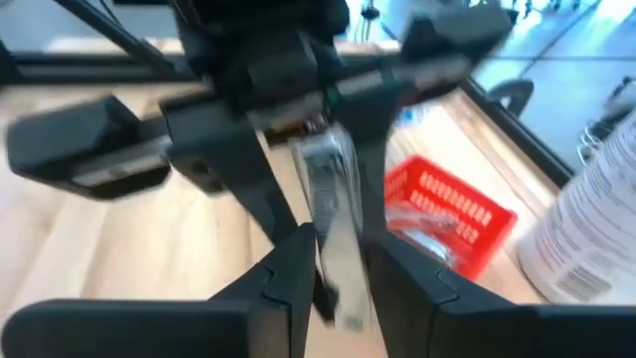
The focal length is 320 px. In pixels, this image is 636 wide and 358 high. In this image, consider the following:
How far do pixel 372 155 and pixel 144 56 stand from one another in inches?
18.78

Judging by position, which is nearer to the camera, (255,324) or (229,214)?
(255,324)

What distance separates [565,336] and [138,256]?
316 mm

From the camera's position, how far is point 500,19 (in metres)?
0.122

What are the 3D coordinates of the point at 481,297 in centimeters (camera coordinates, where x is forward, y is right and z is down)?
(6.1, 3.2, 2.2)

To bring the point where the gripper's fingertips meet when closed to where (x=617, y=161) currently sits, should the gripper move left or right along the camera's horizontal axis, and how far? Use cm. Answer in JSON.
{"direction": "right", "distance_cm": 20.3}

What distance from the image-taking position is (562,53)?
3092mm

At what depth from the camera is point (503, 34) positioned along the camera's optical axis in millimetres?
123

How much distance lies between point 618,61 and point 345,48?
3.846 m

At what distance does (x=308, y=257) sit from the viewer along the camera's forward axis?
83 millimetres

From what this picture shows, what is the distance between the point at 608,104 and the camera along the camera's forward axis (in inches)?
94.61

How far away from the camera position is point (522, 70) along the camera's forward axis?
273.6 centimetres

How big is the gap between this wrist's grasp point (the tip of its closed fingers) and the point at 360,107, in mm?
47

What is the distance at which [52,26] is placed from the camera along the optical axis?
0.559 metres

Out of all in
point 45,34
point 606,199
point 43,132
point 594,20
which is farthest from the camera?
point 594,20

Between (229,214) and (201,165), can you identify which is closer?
(201,165)

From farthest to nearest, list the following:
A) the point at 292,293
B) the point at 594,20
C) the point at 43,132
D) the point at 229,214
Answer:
the point at 594,20 > the point at 229,214 > the point at 43,132 > the point at 292,293

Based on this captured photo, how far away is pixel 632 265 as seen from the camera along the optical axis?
0.752 feet

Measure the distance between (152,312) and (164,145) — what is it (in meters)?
0.102

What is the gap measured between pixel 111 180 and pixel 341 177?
93 mm

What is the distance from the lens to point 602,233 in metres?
0.236

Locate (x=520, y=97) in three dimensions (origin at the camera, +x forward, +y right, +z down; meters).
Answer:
(0.531, 0.340, -0.137)

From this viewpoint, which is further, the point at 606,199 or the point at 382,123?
the point at 606,199

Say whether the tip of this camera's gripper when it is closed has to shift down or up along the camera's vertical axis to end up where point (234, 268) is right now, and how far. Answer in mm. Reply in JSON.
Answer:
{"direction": "down", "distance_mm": 59}

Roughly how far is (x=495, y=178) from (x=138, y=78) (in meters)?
0.528

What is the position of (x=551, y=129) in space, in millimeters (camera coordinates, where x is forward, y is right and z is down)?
(2083, 1534, -332)

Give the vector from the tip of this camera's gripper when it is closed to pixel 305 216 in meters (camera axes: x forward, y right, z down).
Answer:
(0.227, -0.021, 0.018)
